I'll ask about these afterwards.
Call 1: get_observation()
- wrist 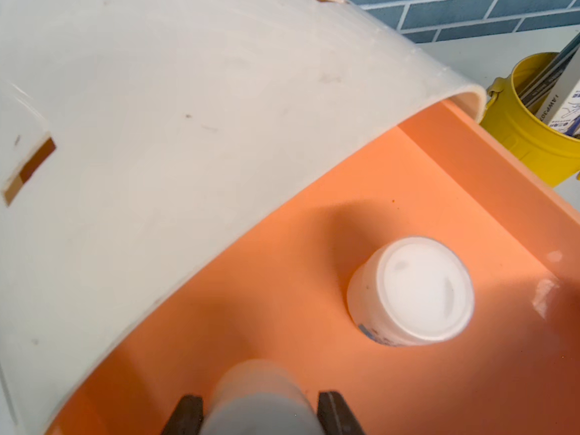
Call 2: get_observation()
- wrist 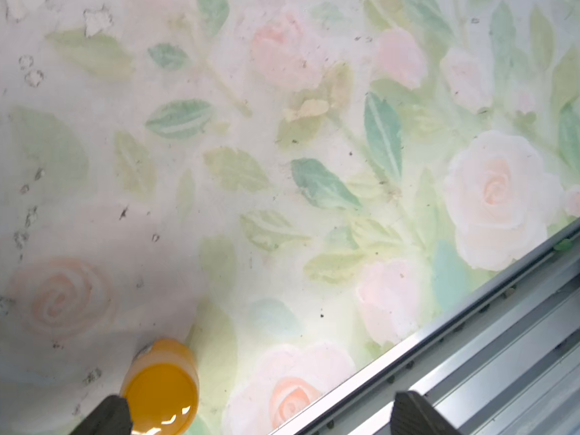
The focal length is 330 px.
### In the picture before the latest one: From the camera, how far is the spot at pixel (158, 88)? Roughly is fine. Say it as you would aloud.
Ten centimetres

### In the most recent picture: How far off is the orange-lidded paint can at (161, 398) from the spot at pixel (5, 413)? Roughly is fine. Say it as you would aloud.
Eight centimetres

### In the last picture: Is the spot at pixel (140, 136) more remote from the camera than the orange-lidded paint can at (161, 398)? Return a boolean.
True

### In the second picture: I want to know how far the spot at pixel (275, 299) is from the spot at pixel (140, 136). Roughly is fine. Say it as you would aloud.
Eleven centimetres

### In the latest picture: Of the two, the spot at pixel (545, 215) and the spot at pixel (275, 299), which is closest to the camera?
The spot at pixel (275, 299)

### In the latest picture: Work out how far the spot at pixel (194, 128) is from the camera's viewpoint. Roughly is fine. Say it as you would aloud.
Eighteen centimetres

